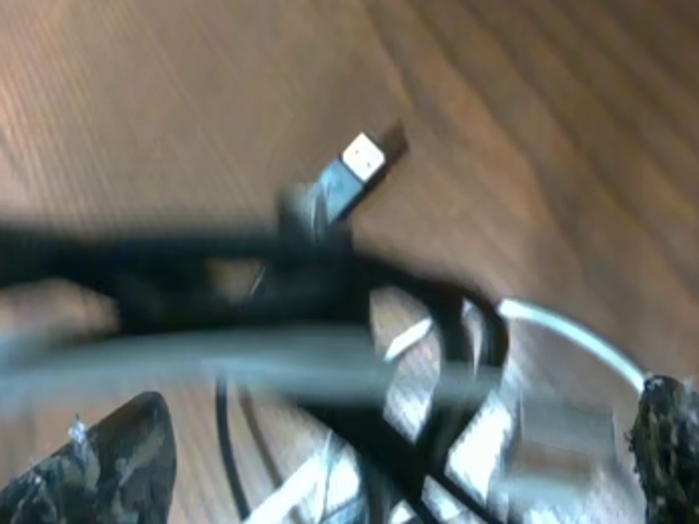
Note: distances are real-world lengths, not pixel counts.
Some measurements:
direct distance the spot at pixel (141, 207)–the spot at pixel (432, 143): 6.0 inches
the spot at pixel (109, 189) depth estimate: 12.8 inches
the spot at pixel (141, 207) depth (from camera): 12.1 inches
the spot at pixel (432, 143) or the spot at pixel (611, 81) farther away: The spot at pixel (432, 143)
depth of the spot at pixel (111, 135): 13.0 inches
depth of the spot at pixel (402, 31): 9.3 inches
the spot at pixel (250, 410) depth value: 10.0 inches
